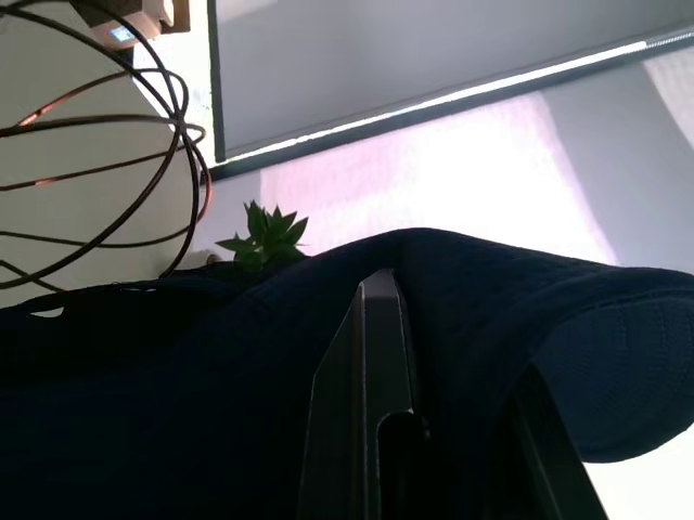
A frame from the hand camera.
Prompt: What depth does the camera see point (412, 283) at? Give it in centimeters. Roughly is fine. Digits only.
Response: 9

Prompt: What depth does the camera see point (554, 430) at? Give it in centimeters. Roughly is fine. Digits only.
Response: 6

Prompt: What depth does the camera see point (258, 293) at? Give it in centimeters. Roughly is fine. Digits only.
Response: 12

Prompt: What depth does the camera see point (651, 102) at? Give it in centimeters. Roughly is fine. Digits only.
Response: 89

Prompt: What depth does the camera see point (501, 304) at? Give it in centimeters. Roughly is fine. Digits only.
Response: 7

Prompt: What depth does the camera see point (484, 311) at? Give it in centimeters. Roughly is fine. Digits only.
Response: 7

